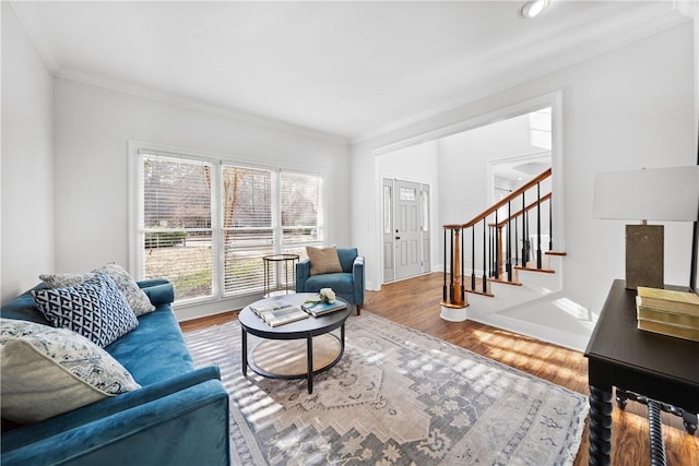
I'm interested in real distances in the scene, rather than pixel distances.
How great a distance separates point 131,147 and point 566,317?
472 centimetres

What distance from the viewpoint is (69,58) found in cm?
243

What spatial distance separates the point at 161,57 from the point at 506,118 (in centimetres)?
348

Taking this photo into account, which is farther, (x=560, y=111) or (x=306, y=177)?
(x=306, y=177)

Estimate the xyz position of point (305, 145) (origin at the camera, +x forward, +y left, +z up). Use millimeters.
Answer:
(4363, 710, 1402)

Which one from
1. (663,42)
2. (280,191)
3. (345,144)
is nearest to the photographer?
(663,42)

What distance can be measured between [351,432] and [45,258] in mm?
2881

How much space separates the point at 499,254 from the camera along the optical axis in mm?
3537

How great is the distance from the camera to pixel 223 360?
2316 millimetres

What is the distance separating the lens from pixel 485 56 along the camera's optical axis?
8.18 ft

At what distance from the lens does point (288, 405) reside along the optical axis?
5.67 ft

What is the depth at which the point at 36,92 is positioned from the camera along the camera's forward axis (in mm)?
2168

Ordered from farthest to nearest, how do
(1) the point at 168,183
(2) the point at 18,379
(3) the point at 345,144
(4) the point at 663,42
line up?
1. (3) the point at 345,144
2. (1) the point at 168,183
3. (4) the point at 663,42
4. (2) the point at 18,379

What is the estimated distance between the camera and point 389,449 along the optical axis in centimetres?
140

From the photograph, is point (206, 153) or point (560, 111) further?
point (206, 153)

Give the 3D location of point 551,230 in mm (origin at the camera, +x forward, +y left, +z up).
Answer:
(2861, -2120, 23)

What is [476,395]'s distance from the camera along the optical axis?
182 cm

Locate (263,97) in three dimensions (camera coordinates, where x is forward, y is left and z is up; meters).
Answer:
(3.25, 1.02, 1.62)

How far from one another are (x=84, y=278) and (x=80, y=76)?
222cm

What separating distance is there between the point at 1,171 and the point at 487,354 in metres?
3.68

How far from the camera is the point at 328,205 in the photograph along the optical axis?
4656 millimetres

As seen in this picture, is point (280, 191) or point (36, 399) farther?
point (280, 191)

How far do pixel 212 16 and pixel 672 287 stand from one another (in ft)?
11.5
